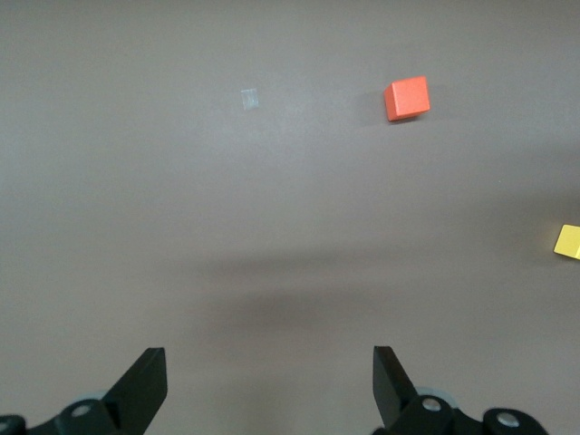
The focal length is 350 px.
1. What's the distance to point [75, 253] from the camera position?
22.7 inches
2. Tell me how far into the scene point [551, 264] sits, measured from the camera.
22.8 inches
3. depth from camera for point [562, 45]
21.0 inches
4. Taking depth into account, what's the distance between point [562, 45] and point [127, 410]?
27.9 inches
